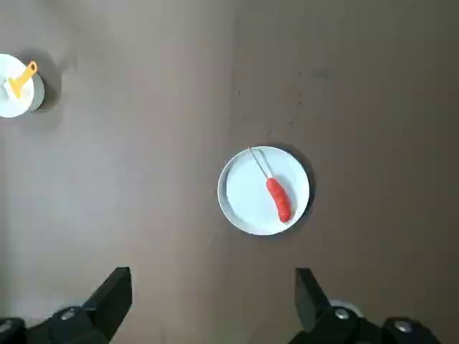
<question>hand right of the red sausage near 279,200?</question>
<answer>No.</answer>
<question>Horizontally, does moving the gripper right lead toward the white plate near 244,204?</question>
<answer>Yes.</answer>
